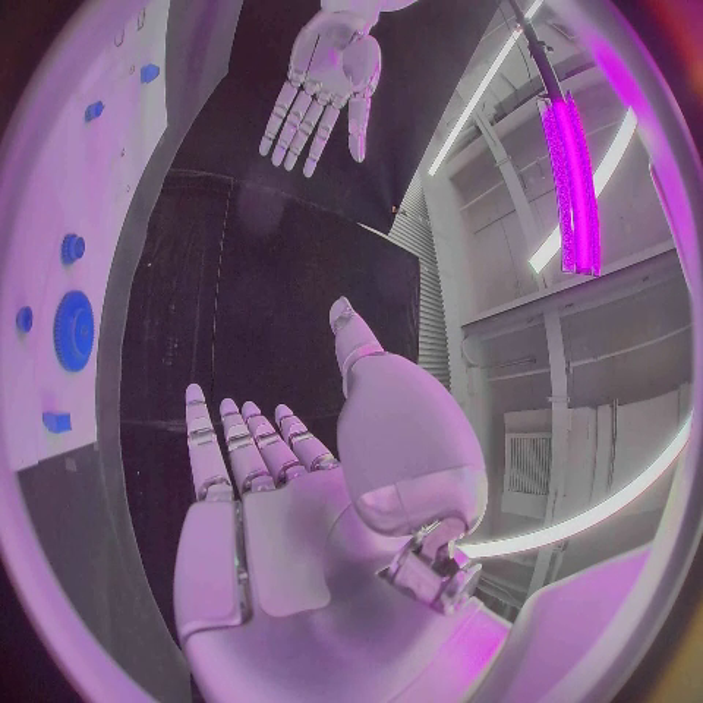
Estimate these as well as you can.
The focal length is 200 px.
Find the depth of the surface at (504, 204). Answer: Its depth is about 169.4 centimeters.
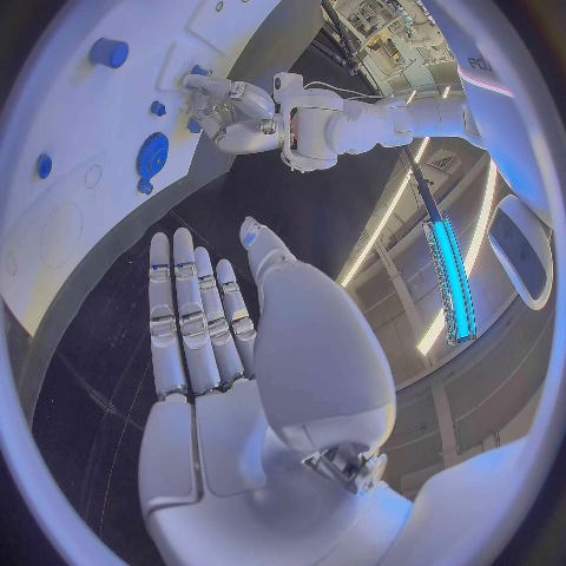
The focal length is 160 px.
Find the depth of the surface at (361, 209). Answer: Its depth is about 123.9 centimeters.
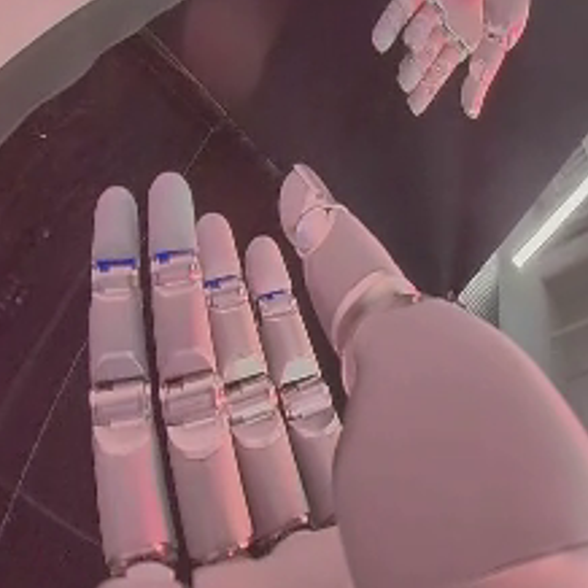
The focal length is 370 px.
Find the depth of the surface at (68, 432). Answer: Its depth is about 67.7 centimeters.
